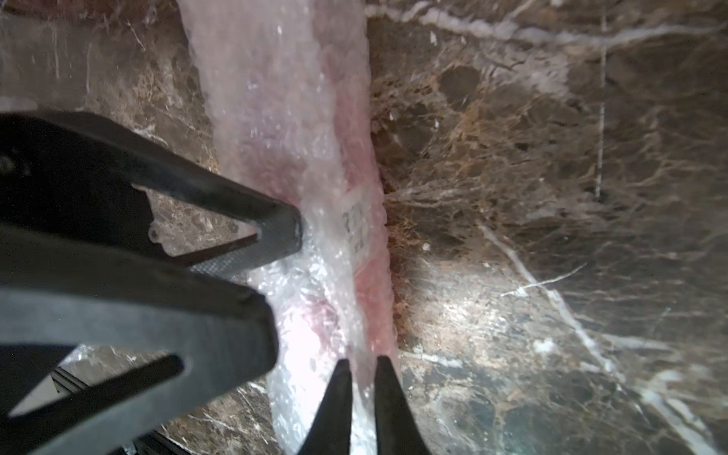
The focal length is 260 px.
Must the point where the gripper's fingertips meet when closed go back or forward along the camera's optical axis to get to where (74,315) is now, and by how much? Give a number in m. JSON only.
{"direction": "back", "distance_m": 0.058}

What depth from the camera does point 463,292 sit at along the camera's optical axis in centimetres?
13.0

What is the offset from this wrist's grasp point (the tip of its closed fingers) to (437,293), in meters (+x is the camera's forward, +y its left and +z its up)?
(0.040, -0.039, 0.017)

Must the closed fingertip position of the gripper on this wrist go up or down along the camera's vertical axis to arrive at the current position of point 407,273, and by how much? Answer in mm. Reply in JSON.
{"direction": "up", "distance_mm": 27}

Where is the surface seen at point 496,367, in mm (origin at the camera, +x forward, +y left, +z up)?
(131, -69, -68)

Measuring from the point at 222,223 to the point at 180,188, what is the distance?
123 millimetres

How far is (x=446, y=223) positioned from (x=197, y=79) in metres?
0.183

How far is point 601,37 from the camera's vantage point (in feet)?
0.291

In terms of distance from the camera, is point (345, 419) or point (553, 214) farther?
point (553, 214)

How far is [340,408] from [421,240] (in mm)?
83

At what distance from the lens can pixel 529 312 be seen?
119 mm

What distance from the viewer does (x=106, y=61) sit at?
0.679 feet

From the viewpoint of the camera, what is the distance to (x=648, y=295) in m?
0.100

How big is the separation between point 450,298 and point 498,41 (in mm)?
109

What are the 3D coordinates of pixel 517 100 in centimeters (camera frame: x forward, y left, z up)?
(10.3, -6.2, 4.7)

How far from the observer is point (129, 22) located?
18.5 centimetres

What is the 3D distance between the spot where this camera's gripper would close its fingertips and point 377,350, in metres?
0.019

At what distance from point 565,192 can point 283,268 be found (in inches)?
4.78

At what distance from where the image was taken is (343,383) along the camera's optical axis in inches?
3.11

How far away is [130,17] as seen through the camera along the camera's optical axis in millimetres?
184

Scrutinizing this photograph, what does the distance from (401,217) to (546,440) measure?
129 millimetres

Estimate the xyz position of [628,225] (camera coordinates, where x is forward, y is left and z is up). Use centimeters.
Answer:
(9.7, -10.2, 0.0)

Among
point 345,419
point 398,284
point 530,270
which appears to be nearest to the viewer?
point 345,419

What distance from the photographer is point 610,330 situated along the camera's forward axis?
0.352 feet

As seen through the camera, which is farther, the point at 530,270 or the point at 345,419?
the point at 530,270

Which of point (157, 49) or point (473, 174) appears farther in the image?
point (157, 49)

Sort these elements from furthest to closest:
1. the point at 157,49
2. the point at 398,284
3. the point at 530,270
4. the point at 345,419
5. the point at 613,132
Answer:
the point at 157,49 → the point at 398,284 → the point at 530,270 → the point at 613,132 → the point at 345,419
